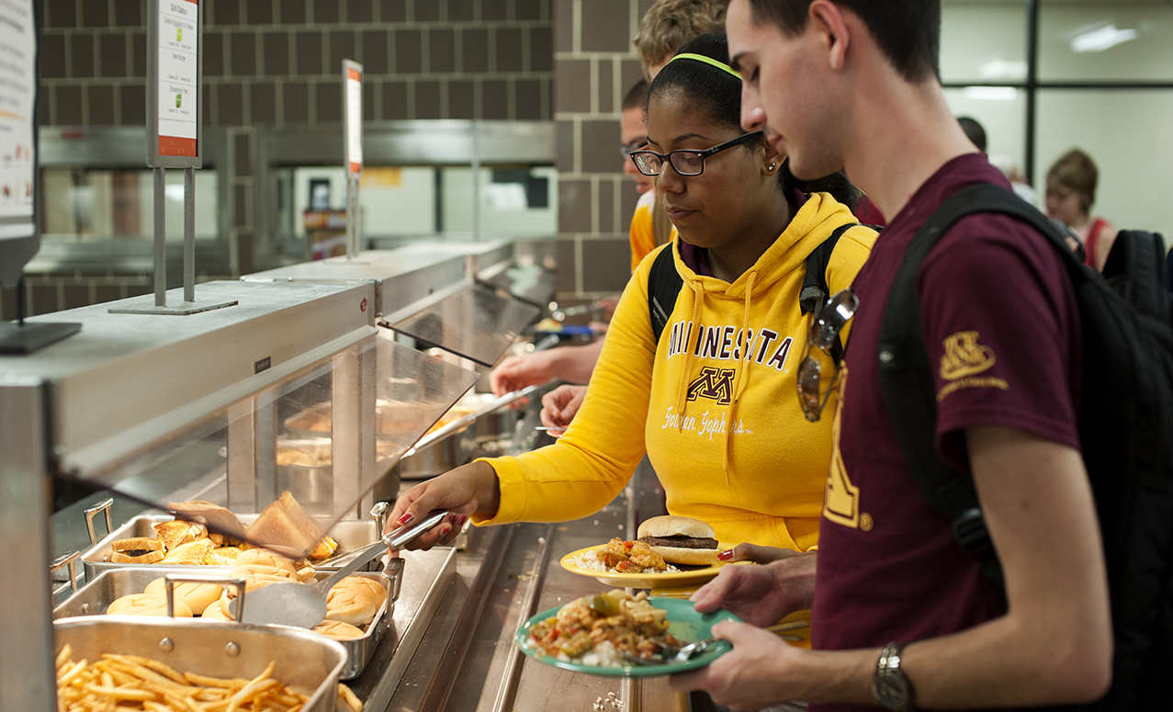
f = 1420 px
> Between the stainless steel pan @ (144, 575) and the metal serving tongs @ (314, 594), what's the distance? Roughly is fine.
1 foot.
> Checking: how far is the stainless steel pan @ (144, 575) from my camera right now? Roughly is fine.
6 feet.
